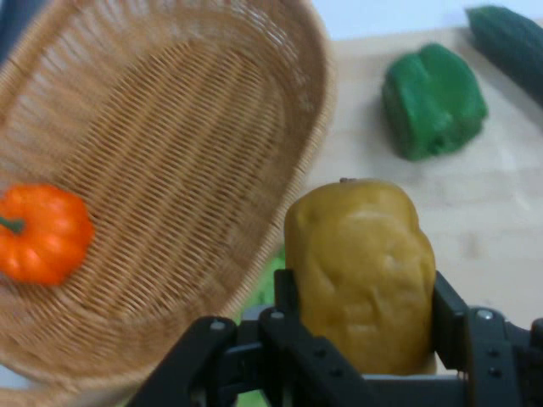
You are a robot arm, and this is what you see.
In a camera coordinate system whose z axis points into the scene, would the glossy green bell pepper seen at (436, 109) sit at a higher z than the yellow pepper seen at (361, 259)?
Answer: yes
Using a heat-style depth colormap where near is light and far is dark, would the yellow pepper seen at (361, 259) or the glossy green bell pepper seen at (436, 109) be the darker patch? Answer the glossy green bell pepper seen at (436, 109) or the yellow pepper seen at (361, 259).
Answer: the glossy green bell pepper
